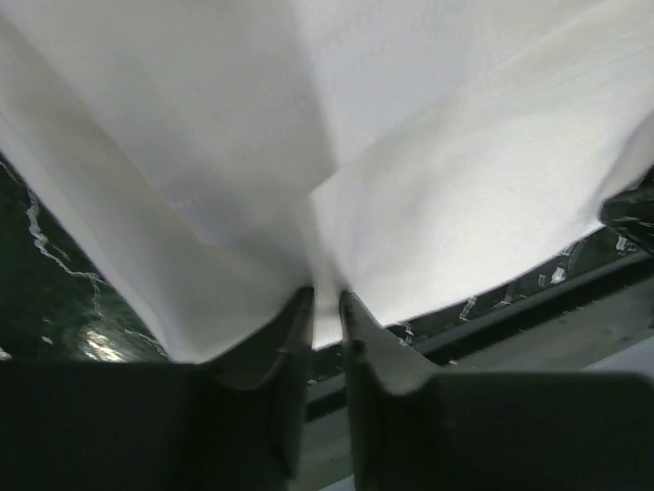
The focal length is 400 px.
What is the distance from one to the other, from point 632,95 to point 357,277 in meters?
0.124

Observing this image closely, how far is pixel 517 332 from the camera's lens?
25.4 centimetres

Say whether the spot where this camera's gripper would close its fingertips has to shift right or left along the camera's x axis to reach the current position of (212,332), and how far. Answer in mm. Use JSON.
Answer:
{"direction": "left", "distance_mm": 41}

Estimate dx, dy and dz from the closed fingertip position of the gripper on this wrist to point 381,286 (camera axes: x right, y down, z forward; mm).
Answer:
(24, -3, 19)

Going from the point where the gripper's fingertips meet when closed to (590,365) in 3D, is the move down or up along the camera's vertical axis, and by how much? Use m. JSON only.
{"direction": "down", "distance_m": 0.085}

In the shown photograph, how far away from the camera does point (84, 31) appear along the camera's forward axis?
3.01 inches

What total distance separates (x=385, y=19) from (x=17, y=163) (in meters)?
0.092

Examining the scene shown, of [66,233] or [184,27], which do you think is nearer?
[184,27]

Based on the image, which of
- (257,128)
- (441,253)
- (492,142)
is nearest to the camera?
(257,128)

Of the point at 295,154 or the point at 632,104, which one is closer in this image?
the point at 295,154

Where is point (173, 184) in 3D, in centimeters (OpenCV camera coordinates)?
(-4.1, -1.7, 10.5)

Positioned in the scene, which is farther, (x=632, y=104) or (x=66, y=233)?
(x=632, y=104)

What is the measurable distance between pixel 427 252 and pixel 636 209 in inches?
3.31

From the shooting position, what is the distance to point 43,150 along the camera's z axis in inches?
3.46

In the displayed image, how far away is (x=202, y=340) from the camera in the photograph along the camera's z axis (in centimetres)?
14.7

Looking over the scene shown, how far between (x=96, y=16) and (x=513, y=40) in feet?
0.350

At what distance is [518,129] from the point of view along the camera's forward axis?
142 mm

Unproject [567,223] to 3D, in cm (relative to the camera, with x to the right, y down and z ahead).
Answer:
(11.2, -1.2, 18.6)

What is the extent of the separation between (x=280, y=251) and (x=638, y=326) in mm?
339

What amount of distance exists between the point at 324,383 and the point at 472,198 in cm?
12.0

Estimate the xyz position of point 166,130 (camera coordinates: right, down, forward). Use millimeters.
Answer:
(-39, -28, 95)

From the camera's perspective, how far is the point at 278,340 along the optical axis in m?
0.102

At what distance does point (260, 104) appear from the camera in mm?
100

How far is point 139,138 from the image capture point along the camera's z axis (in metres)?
0.094

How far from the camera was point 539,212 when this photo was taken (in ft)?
0.569

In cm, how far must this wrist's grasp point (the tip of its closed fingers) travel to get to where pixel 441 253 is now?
5.6

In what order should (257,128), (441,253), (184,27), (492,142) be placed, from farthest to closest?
(441,253) > (492,142) > (257,128) > (184,27)
